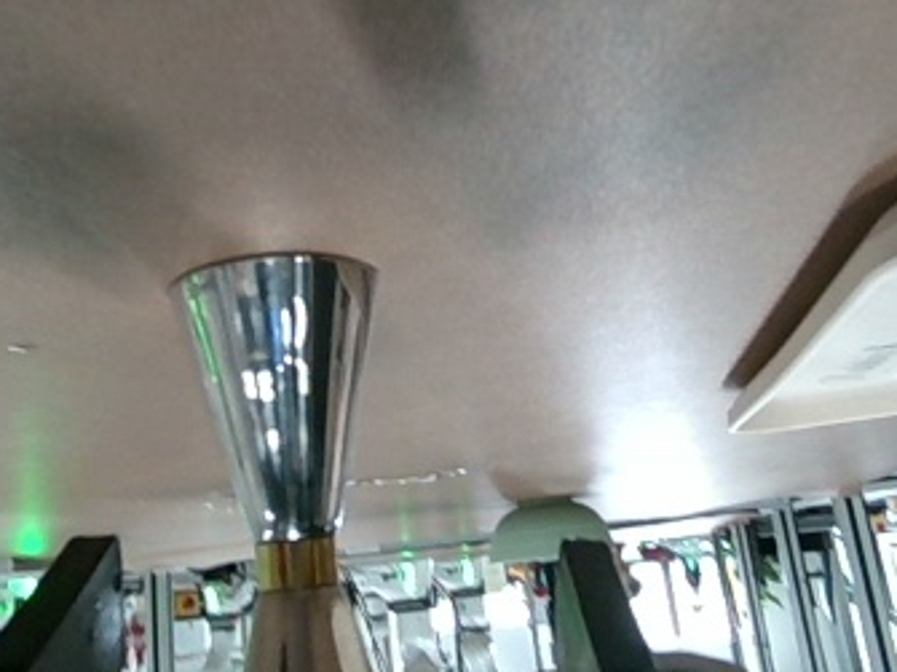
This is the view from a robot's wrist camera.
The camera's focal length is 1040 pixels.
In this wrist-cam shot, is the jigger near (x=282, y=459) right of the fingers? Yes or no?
No

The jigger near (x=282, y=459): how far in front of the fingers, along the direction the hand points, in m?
0.028 m

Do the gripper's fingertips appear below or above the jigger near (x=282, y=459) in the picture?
Below

